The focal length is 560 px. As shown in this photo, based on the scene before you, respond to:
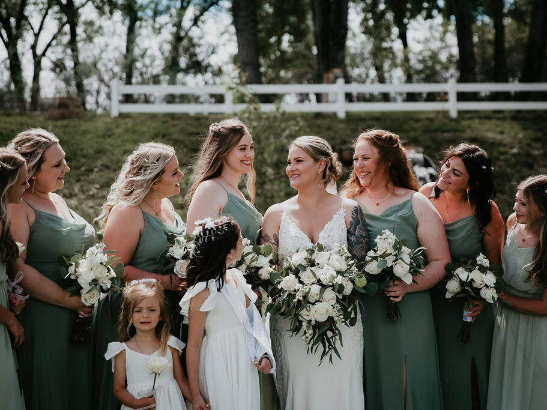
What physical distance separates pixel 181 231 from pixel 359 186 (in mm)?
1689

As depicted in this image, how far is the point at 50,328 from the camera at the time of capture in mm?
4360

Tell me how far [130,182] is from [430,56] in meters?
37.4

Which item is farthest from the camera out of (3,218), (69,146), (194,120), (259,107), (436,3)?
(436,3)

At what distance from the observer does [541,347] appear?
4645 mm

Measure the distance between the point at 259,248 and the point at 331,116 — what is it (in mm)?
13151

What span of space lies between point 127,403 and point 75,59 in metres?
23.9

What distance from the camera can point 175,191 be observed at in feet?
16.0

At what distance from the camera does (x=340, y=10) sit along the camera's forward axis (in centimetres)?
1846

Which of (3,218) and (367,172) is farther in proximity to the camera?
(367,172)

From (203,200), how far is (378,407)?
87.0 inches

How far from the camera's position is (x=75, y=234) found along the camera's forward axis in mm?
4534

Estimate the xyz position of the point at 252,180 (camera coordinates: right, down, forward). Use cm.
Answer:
(-20, -24, 542)

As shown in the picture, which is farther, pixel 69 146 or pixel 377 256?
pixel 69 146

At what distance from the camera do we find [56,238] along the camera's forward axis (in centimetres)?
441

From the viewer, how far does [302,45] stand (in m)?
33.6

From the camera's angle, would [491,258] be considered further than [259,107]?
No

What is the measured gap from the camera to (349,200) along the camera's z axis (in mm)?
4839

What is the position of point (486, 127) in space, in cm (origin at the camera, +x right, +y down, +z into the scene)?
(627, -228, 1654)

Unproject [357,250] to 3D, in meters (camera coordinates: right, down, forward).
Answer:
(0.69, 0.37, 4.62)

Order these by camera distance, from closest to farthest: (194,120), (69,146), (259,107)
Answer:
(259,107), (69,146), (194,120)

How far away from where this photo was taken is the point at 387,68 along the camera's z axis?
124ft

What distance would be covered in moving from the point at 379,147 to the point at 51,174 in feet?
9.16
